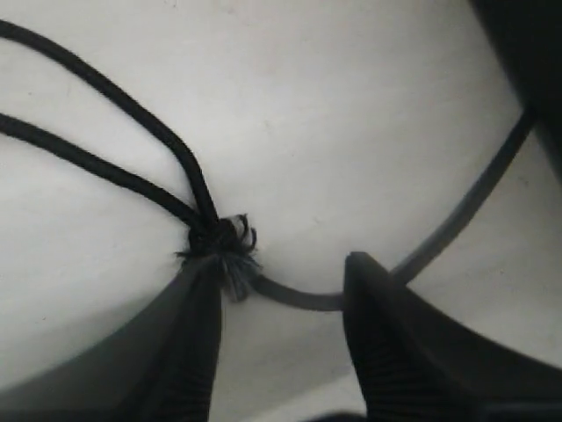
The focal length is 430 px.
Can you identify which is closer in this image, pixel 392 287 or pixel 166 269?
pixel 392 287

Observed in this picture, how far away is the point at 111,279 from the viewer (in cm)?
18.1

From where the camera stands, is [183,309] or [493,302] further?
[493,302]

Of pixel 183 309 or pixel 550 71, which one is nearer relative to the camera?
pixel 183 309

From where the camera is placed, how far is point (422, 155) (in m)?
0.216

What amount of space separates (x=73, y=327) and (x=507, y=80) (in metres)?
0.238

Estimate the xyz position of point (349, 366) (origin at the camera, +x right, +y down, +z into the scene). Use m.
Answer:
(0.032, 0.081, 0.201)

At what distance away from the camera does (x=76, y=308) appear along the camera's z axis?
17.7cm

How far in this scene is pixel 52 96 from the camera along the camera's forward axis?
0.591 ft

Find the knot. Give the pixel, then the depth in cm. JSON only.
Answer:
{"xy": [224, 242], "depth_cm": 18.6}

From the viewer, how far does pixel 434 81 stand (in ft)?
0.718

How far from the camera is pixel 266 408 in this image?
0.627 feet

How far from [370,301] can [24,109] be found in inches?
6.30

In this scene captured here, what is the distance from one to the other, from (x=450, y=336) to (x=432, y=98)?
16.9 centimetres

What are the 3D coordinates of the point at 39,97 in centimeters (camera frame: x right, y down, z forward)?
(-9.9, -3.9, 17.9)

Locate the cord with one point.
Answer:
(299, 298)

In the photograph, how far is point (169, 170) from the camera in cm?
18.8

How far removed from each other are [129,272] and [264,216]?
0.062 m

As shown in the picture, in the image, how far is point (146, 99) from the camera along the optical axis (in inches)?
7.40
